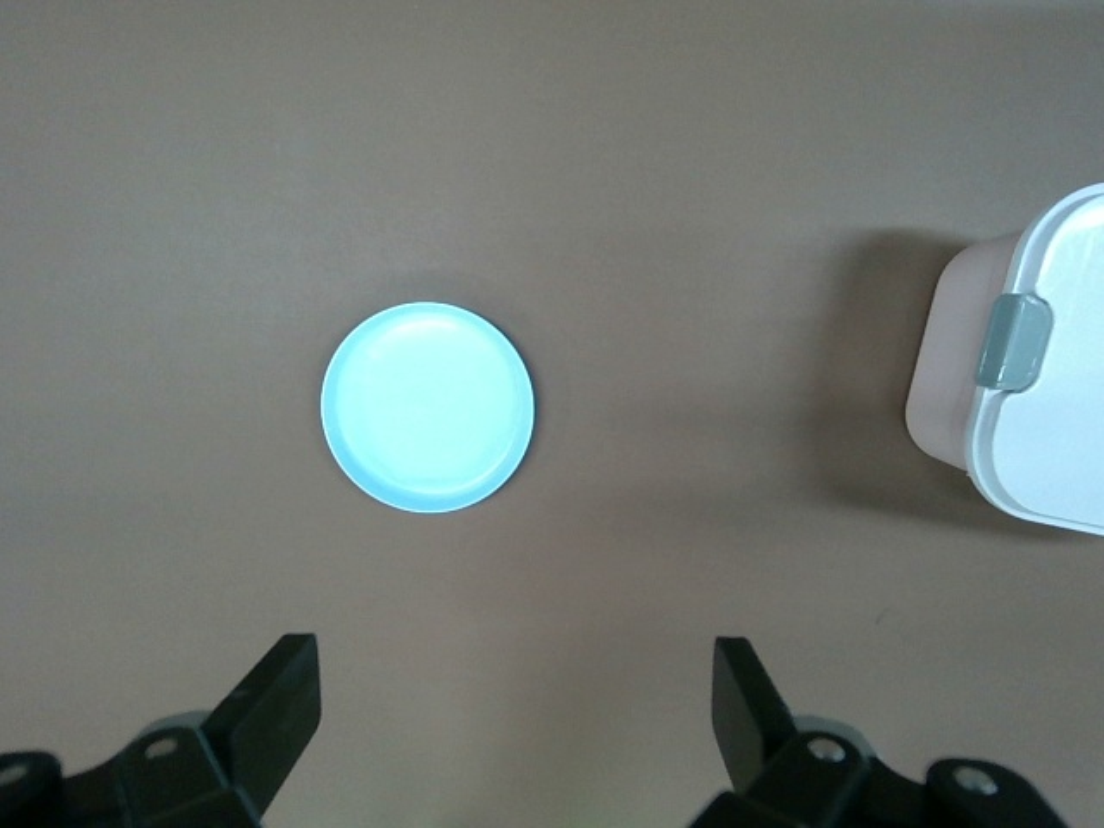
whats closer to the camera the round blue plate at (428, 407) or the white box at (1056, 406)
Answer: the white box
check: width of the round blue plate at (428, 407) < 40 cm? (Y/N)
Answer: Y
